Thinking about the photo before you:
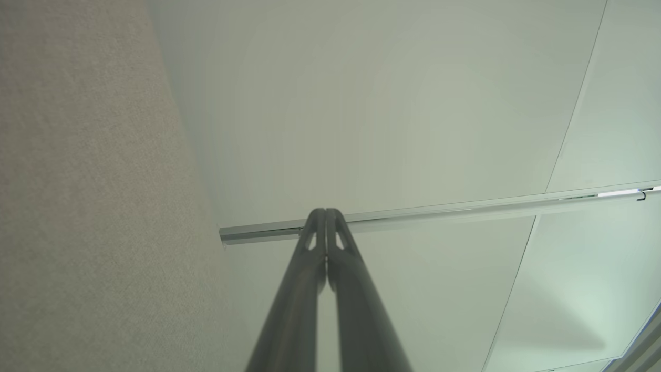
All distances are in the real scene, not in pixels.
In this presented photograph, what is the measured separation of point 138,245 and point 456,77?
0.721 meters

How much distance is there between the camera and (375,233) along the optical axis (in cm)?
80.1

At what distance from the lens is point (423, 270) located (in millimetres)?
878

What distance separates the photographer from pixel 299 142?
2.204 feet

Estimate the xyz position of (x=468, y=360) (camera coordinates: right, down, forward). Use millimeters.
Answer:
(636, 805, 1125)

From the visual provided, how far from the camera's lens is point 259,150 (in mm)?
669

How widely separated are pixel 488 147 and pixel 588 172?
409 millimetres

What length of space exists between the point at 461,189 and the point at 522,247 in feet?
1.165

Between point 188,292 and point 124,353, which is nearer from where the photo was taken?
point 124,353

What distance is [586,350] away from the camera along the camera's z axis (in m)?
1.176

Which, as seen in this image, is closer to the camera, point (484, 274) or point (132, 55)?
point (132, 55)

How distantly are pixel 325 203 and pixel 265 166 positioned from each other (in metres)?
0.200

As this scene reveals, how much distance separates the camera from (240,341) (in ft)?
1.485

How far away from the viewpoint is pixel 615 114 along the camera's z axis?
732 millimetres

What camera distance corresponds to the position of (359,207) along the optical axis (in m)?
0.776

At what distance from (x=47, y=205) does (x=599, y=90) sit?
1.115 m

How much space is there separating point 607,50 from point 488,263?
27.62 inches

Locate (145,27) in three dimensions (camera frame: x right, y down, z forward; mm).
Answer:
(-215, -185, 295)

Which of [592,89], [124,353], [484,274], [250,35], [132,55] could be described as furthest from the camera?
[484,274]

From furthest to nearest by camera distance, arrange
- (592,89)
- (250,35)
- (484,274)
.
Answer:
(484,274)
(592,89)
(250,35)

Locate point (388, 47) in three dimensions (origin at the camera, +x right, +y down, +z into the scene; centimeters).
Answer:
(13.3, -32.1, 60.2)

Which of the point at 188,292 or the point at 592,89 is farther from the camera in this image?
the point at 592,89

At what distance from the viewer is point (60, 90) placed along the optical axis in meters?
0.170
